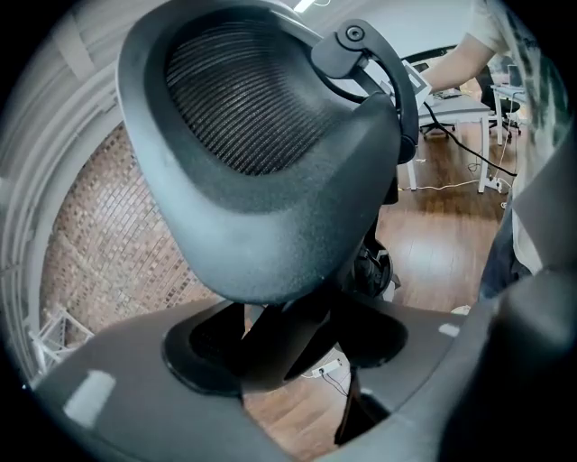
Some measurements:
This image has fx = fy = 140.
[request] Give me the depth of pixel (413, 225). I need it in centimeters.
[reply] 96.1 cm.
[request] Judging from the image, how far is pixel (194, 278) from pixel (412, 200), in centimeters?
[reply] 241.6 cm.
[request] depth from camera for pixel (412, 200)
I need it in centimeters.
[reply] 108.4 cm.
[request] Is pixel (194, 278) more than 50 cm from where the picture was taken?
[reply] Yes.
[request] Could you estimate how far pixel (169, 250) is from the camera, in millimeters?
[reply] 1076 mm.
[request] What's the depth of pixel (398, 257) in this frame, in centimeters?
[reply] 91.1 cm.
